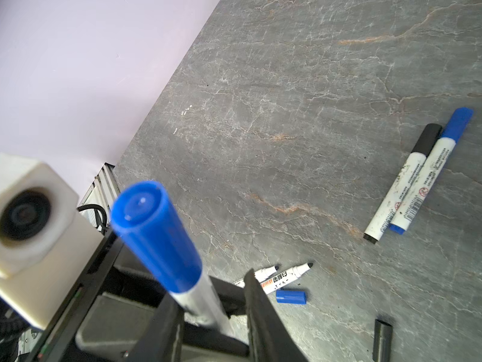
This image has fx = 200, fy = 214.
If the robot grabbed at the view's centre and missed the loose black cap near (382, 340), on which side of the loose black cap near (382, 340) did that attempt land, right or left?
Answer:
left
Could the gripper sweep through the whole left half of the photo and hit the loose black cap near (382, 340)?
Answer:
no
